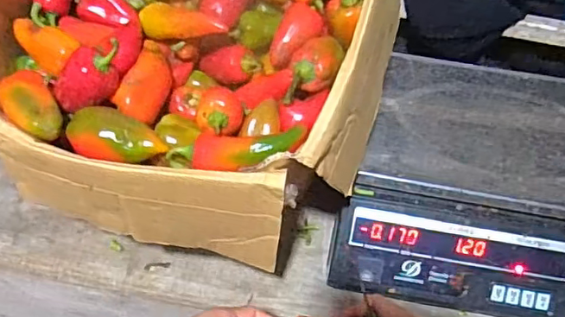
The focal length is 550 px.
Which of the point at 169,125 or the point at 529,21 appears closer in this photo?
the point at 169,125

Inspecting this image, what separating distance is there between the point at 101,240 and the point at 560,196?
1.673 feet

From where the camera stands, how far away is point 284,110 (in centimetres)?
47.9

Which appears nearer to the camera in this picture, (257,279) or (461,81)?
(257,279)

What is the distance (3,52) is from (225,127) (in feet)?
0.686

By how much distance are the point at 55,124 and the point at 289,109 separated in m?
0.191

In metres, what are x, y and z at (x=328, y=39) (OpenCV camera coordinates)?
(0.041, -0.105, 0.494)

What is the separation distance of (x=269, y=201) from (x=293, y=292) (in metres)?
0.224

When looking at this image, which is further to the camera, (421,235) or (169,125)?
(421,235)

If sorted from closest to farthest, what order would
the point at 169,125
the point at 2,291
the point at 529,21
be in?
the point at 169,125 < the point at 2,291 < the point at 529,21

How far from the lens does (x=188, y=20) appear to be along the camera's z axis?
487 mm

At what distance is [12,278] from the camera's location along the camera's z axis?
2.047ft

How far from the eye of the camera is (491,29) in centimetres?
75.3

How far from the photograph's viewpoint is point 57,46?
462 mm

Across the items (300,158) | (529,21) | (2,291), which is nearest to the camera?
(300,158)

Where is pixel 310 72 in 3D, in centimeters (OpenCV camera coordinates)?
(2.4, -7.3, 47.1)

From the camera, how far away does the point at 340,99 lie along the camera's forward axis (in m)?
0.414

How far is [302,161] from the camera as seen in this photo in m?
0.409

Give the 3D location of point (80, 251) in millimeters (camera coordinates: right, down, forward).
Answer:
(-229, 106, 621)

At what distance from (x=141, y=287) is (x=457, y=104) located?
42.9 centimetres

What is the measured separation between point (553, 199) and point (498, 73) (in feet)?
0.670

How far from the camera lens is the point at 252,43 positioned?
513mm

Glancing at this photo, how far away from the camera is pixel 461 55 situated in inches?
30.24
